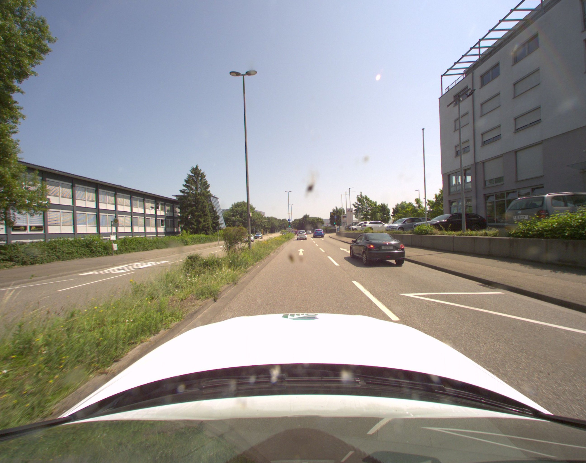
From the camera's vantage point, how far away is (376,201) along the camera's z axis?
162ft

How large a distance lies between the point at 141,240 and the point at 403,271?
2480 cm

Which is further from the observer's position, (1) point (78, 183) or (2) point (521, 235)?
(1) point (78, 183)

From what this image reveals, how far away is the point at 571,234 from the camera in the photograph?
674cm

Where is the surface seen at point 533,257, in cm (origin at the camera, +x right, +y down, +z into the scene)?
(824, 93, 766)

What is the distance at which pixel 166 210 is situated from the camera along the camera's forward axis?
4928cm

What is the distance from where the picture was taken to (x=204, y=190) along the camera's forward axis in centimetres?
5090

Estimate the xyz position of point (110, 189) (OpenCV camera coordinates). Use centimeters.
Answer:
(-2927, -633, 3443)

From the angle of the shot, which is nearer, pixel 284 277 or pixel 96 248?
pixel 284 277

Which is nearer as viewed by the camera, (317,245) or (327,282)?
(327,282)

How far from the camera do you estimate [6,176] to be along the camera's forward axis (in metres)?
10.4

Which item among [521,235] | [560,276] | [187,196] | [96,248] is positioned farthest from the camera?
[187,196]

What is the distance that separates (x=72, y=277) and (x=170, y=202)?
1805 inches

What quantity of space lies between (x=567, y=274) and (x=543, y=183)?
17271 millimetres

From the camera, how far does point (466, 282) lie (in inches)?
240

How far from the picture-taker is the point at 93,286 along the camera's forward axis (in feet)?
23.6

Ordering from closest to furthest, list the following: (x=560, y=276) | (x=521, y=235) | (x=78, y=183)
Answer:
1. (x=560, y=276)
2. (x=521, y=235)
3. (x=78, y=183)

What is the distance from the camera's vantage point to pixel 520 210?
879cm

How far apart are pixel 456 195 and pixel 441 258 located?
67.8 feet

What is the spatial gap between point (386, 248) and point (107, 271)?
1320 centimetres

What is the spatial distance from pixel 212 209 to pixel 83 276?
49534 millimetres

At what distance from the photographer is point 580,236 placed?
650 centimetres

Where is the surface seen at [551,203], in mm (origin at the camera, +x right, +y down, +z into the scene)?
(9570, -989, 8256)
